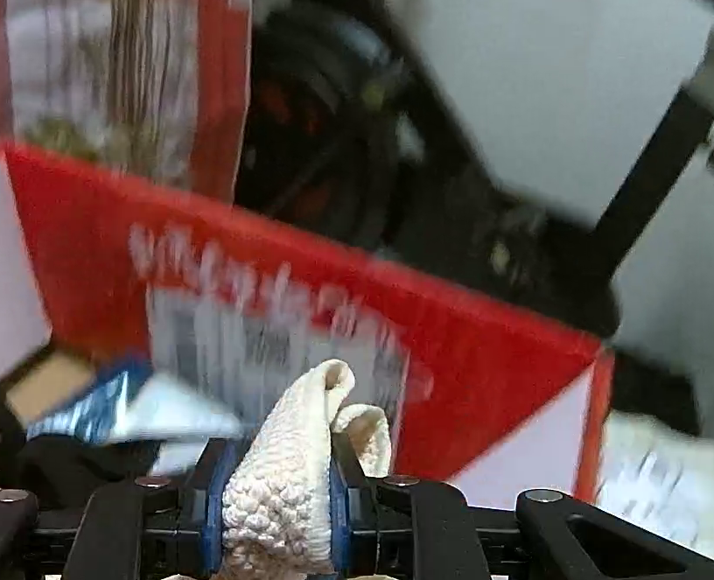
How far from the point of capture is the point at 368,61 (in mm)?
948

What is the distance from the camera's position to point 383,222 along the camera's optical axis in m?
1.079

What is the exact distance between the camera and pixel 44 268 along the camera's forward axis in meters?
0.326

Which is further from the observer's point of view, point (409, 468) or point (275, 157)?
point (275, 157)

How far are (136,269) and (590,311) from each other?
77.5cm

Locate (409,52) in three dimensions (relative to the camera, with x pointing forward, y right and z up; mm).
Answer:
(938, 84, 355)

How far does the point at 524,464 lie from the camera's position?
0.227m

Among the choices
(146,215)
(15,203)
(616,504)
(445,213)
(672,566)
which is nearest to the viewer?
(672,566)

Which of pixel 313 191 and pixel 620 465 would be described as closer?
pixel 620 465

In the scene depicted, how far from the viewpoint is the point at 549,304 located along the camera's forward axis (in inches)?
37.49

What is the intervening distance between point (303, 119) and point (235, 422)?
834mm

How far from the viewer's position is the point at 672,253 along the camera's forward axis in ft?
3.535

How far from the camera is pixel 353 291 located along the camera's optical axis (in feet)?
0.854

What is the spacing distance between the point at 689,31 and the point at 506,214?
1.716 feet

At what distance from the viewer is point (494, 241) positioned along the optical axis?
76.1 centimetres

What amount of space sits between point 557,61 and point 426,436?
96.9cm

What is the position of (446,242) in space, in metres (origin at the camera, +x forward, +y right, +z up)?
(1.038, 0.143, 0.075)

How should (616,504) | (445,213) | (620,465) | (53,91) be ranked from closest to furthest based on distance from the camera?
(616,504)
(620,465)
(53,91)
(445,213)

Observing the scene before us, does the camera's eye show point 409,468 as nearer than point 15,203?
Yes

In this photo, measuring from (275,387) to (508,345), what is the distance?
0.364ft

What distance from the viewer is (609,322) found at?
94.1 cm

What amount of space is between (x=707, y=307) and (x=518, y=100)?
511mm

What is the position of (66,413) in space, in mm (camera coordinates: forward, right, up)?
(262, -125, -54)
